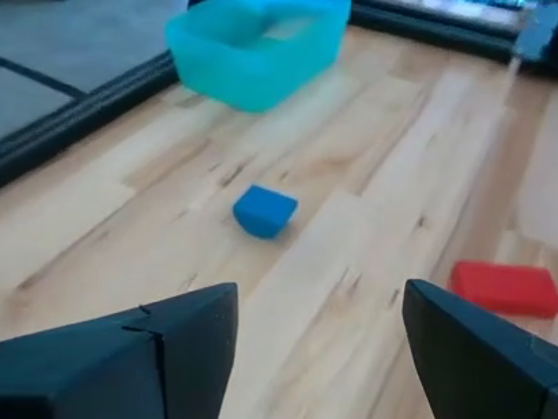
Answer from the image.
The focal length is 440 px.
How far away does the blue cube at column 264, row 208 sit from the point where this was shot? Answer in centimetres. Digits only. 31.7
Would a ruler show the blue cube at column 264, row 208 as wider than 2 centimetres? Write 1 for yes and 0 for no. 1
